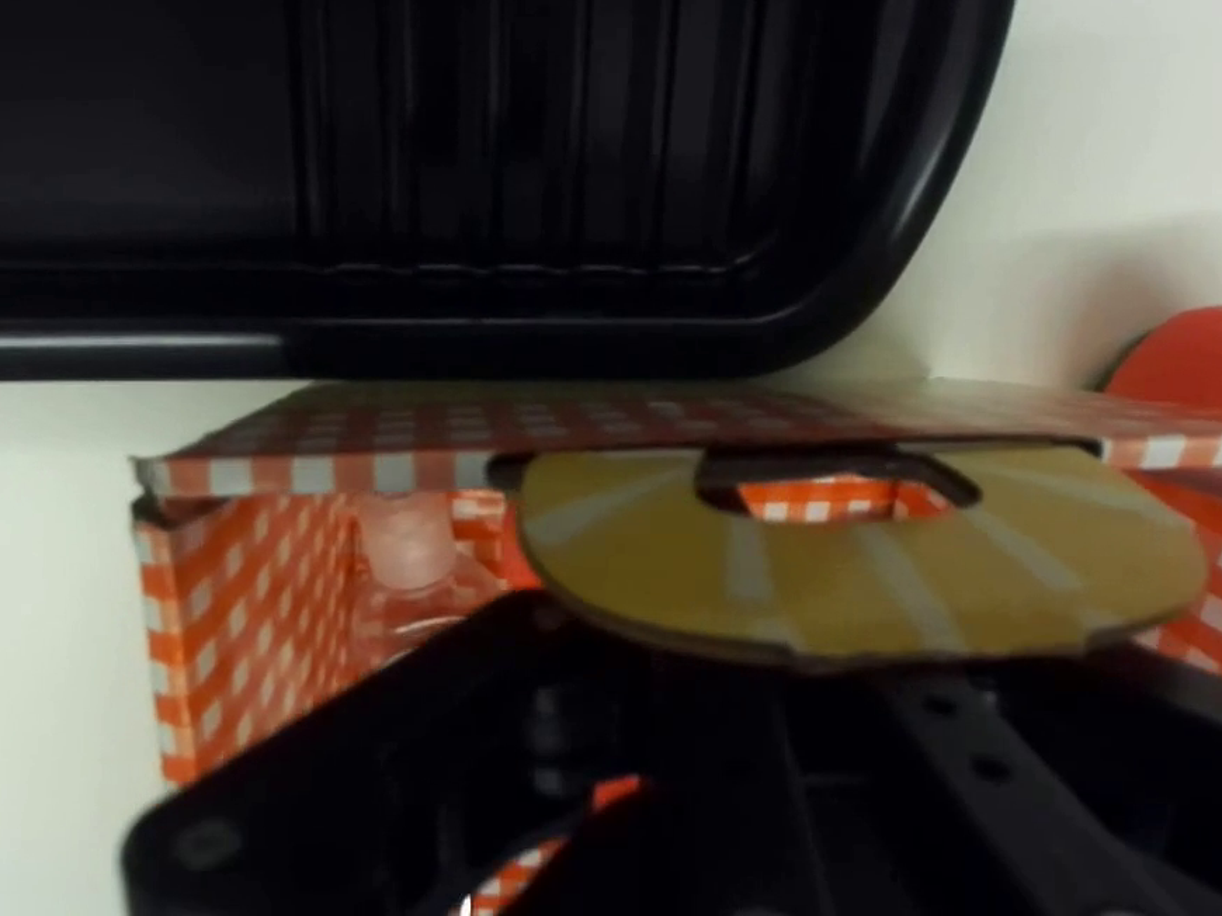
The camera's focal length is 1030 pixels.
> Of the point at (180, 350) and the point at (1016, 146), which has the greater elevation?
The point at (180, 350).
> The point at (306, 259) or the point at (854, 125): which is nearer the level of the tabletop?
The point at (306, 259).
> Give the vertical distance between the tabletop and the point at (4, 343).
Around 30 millimeters.
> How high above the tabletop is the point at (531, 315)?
Around 25 millimeters.
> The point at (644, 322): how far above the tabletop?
Around 28 millimeters.
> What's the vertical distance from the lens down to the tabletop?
Around 223 millimeters.
